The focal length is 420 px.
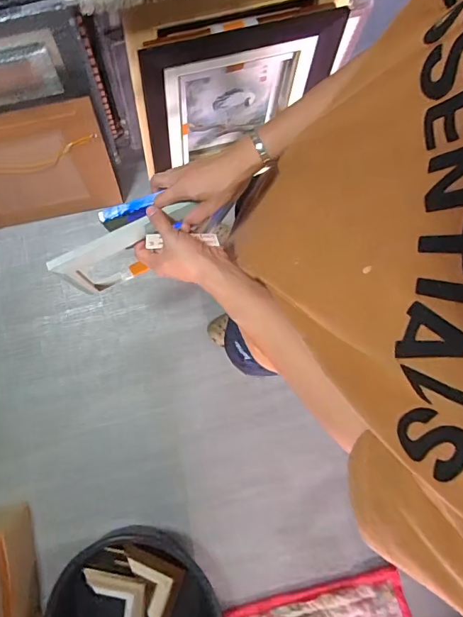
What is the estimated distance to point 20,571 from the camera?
128.3 centimetres

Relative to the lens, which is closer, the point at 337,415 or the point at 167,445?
the point at 337,415

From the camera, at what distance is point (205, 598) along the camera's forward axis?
1436mm

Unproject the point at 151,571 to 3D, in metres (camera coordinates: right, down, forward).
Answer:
(-0.265, 0.734, 1.381)

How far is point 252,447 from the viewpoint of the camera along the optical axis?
1483mm

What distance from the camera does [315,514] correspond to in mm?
1504

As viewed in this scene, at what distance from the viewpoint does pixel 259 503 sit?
148.6 centimetres

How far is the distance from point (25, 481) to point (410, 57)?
58.53 inches

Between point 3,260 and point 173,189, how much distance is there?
3.645 feet

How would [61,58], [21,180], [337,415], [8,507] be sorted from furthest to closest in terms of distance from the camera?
[8,507], [21,180], [61,58], [337,415]

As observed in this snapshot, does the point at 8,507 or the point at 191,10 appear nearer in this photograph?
the point at 191,10

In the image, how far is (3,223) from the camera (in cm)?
129.4

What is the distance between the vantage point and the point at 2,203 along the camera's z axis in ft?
3.829

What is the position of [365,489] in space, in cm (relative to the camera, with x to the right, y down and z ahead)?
(9.7, 13.5, 40.6)

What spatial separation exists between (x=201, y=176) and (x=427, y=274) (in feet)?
1.082

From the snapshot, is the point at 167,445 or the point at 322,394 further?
the point at 167,445

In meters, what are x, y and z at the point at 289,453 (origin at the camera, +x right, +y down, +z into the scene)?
(0.146, 0.417, 1.498)

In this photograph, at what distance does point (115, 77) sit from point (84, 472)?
1.191m

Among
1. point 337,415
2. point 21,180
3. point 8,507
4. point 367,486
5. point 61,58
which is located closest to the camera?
point 367,486

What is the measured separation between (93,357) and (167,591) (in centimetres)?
67.8

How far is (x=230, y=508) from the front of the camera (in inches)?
57.76

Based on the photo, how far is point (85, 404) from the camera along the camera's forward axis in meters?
1.386

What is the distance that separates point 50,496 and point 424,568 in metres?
1.273
